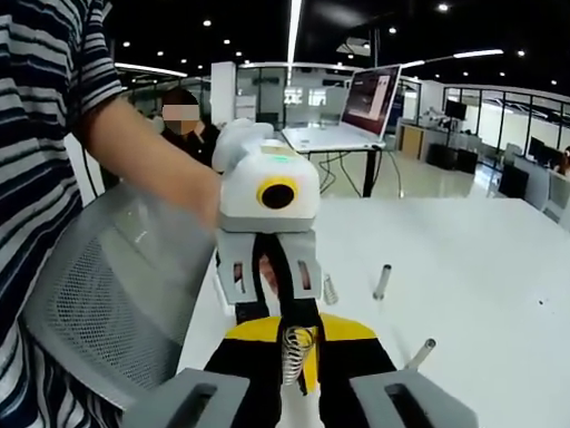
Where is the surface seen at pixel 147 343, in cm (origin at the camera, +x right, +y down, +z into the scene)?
(-16.4, 15.3, 21.4)

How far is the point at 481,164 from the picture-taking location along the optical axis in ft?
13.263

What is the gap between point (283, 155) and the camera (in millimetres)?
156

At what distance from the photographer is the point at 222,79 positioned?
4821 mm

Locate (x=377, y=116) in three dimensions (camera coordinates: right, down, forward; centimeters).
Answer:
(26.6, -28.2, 60.3)

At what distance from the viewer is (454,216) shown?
52.9 cm

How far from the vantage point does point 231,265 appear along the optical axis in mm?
167

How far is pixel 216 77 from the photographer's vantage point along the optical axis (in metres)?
4.777

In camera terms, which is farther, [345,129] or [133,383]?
[345,129]

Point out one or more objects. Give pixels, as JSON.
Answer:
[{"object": "spring", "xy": [296, 358]}]

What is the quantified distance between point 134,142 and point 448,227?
2.088 feet

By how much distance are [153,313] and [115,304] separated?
6.4 cm

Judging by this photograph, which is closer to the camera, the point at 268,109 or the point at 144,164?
the point at 144,164

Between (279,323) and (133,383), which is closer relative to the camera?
(279,323)

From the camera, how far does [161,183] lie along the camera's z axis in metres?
0.235

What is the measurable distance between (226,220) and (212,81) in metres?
5.857

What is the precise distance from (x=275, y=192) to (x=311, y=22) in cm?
474.5

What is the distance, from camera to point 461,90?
406.0 centimetres
